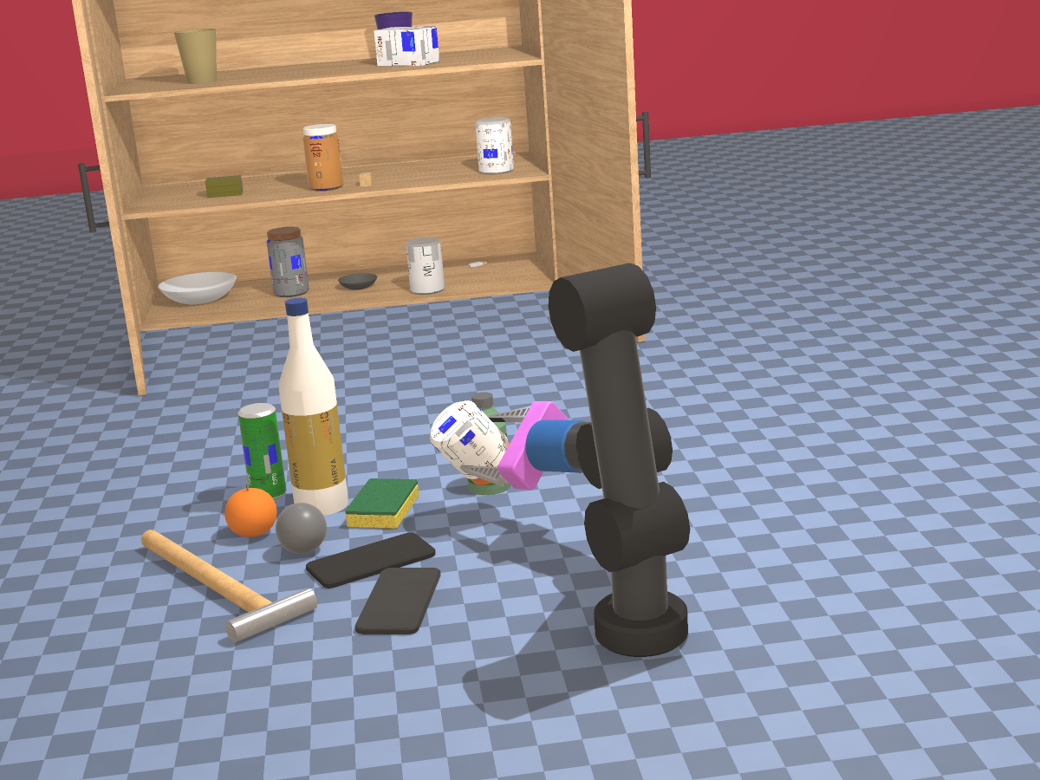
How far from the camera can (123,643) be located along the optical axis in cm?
165.1

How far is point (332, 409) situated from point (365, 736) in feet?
1.983

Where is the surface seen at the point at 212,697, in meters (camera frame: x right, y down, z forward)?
(-0.333, 0.333, 1.523)

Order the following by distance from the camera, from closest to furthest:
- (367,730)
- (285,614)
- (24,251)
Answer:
(367,730)
(285,614)
(24,251)

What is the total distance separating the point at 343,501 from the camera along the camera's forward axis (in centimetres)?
197.6

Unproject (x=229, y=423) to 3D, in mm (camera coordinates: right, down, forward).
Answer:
(-485, 56, 2345)

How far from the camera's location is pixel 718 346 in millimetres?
2554

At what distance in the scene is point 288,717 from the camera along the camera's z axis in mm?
1474

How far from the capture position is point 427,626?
1.639 metres

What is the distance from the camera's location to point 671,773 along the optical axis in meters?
1.334

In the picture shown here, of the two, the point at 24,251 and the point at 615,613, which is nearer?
the point at 615,613

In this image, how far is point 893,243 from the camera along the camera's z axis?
3172mm

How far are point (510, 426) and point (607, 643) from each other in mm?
730

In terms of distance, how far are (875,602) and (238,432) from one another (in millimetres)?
1118

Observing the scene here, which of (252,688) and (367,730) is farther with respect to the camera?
(252,688)

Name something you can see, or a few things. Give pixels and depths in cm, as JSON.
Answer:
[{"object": "hammer", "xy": [233, 590], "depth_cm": 171.1}, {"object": "bottle", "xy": [311, 419], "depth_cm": 191.2}]

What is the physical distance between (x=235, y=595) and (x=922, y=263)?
6.035 ft

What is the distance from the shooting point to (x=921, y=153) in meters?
4.140
